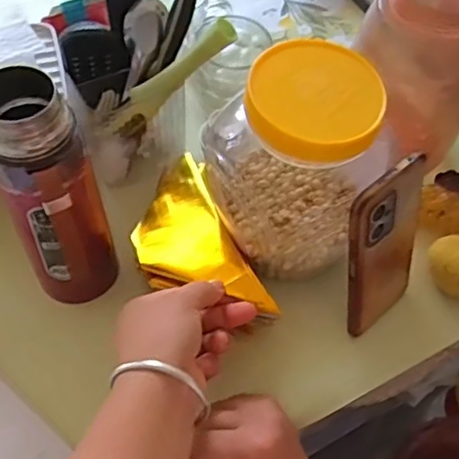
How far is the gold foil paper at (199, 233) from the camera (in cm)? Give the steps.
Edge pixels: (183, 155), (274, 318)
Real size across the line of sight ≈ 16.1 cm
Size in the image = sqrt((274 - 183)^2 + (318 - 155)^2) = 187 px
Focal length ≈ 590 px
Depth = focal length * real size / size in the image = 590 * 16.1 / 187 = 50.8 cm
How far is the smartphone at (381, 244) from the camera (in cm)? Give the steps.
Edge pixels: (390, 168), (365, 332)
Real size across the line of sight ≈ 12.8 cm
Size in the image = sqrt((390 - 365)^2 + (332 - 168)^2) = 166 px
Depth = focal length * real size / size in the image = 590 * 12.8 / 166 = 45.5 cm
